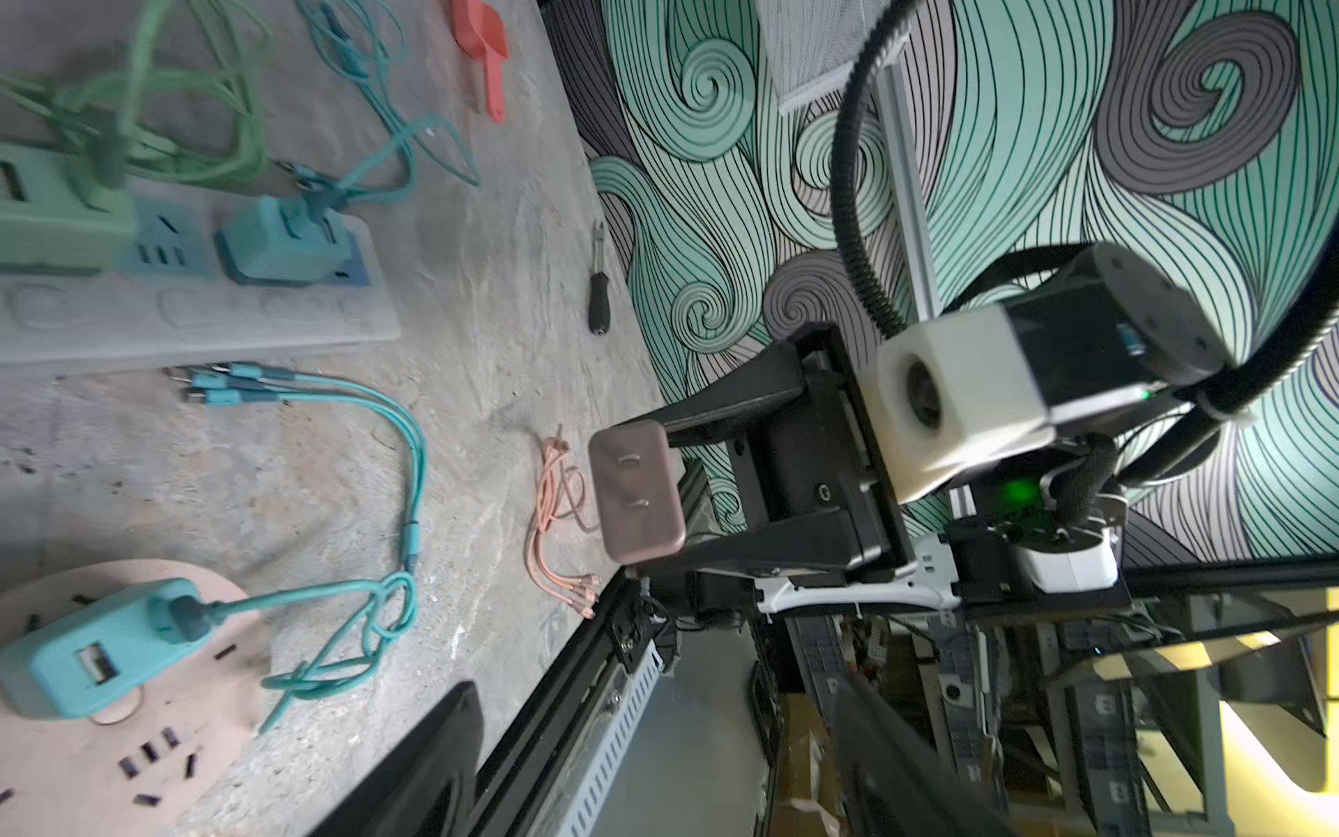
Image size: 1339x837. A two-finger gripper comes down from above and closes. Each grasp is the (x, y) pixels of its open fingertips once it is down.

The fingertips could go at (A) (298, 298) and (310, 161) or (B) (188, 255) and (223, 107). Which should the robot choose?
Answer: A

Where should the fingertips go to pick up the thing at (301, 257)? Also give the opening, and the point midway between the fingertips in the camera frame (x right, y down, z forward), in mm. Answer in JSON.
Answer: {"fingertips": [[196, 175], [384, 272]], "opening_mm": 82, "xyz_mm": [-178, -94, 235]}

